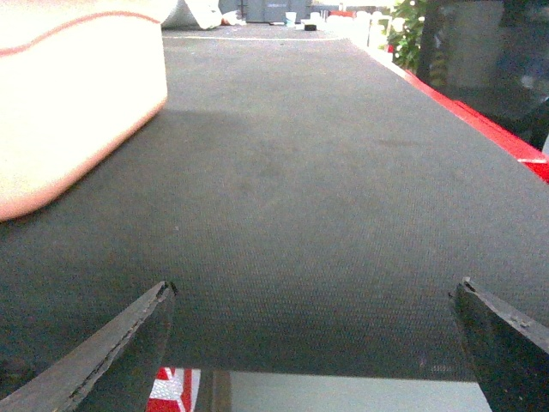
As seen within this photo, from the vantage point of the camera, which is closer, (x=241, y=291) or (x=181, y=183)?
(x=241, y=291)

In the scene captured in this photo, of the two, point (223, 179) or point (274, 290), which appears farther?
point (223, 179)

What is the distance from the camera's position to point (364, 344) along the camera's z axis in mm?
187

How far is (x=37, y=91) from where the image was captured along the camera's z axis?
196mm

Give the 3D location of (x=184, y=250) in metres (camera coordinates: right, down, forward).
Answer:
(-0.058, 0.022, 0.210)

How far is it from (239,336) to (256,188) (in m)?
0.12

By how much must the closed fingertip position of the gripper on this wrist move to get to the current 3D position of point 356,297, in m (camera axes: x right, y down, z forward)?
(0.033, 0.024, 0.089)

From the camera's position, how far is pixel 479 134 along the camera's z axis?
0.40 m

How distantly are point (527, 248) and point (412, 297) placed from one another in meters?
0.09

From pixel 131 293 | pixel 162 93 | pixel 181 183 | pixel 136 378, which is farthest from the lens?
pixel 162 93

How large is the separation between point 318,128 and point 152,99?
19.2 centimetres

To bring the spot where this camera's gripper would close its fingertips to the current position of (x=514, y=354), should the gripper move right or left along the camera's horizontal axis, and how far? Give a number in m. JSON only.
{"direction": "right", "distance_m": 0.043}

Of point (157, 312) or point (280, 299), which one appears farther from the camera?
point (280, 299)

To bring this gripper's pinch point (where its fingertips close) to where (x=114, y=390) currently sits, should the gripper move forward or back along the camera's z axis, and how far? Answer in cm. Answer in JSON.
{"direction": "back", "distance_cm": 2.8}

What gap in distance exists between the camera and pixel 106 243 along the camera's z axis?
0.703 ft

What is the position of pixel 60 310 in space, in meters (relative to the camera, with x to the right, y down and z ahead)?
(-0.120, 0.053, 0.187)

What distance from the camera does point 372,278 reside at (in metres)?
0.20

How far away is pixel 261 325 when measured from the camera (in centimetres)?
18.6

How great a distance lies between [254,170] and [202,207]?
0.07 metres

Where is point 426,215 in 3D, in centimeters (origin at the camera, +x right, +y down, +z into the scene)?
(10.3, 0.2, 24.1)

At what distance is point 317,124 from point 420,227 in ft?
0.77

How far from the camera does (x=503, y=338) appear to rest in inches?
3.12

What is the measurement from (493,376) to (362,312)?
0.10 metres

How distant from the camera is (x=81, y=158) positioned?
0.26 m

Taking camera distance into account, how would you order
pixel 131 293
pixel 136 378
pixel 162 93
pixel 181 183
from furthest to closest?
1. pixel 162 93
2. pixel 181 183
3. pixel 131 293
4. pixel 136 378

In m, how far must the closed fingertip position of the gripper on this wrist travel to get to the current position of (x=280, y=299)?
0.09

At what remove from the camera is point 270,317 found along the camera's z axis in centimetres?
18.6
